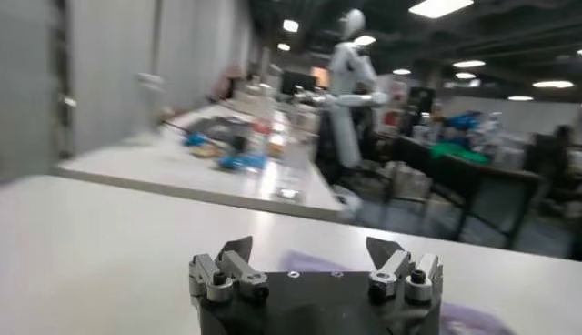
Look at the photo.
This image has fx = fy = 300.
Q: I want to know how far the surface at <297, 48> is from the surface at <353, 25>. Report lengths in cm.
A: About 504.3 cm.
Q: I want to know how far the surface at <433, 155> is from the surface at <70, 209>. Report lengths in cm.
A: About 261.4 cm.
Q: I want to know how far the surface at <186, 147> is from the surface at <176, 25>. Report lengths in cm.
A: About 275.5 cm.
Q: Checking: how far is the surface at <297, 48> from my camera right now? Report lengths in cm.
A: About 680.2 cm.
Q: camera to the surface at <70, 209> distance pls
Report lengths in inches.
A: About 17.7 in.
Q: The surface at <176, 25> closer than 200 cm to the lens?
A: No.
